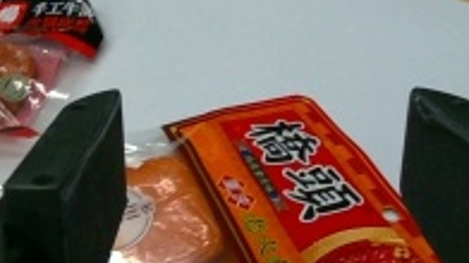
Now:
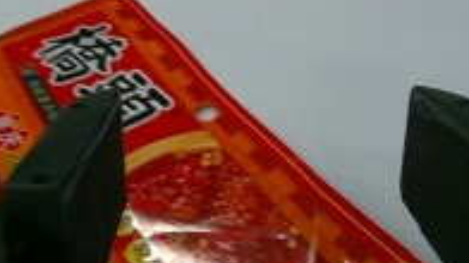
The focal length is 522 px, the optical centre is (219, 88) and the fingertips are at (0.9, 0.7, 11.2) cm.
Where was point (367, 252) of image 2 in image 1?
out of view
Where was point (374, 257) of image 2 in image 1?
out of view
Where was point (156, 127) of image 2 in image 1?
[352, 217]
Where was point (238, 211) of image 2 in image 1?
out of view
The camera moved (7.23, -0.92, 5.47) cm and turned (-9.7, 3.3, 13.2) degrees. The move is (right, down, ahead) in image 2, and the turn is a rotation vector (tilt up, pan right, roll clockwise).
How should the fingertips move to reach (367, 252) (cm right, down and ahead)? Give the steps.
Same point in image 1: out of view, so can't triangulate
Estimated depth ~ 13.5 cm
Right of the camera = (x - centre x) * depth / focal length = (367 - 219) * 13.5 / 522 = 3.8 cm
Down from the camera = (y - centre y) * depth / focal length = (252 - 88) * 13.5 / 522 = 4.2 cm
Offset = (right, down, depth) - fingertips = (3.8, 4.2, 13.5) - (0.9, 0.7, 11.2) = (2.9, 3.5, 2.3) cm
Is that point where the fingertips would close? no
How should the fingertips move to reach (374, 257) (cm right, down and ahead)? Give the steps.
Same point in image 1: out of view, so can't triangulate
Estimated depth ~ 13.3 cm
Right of the camera = (x - centre x) * depth / focal length = (374 - 219) * 13.3 / 522 = 3.9 cm
Down from the camera = (y - centre y) * depth / focal length = (257 - 88) * 13.3 / 522 = 4.3 cm
Offset = (right, down, depth) - fingertips = (3.9, 4.3, 13.3) - (0.9, 0.7, 11.2) = (3.0, 3.6, 2.1) cm
Is that point where the fingertips would close? no
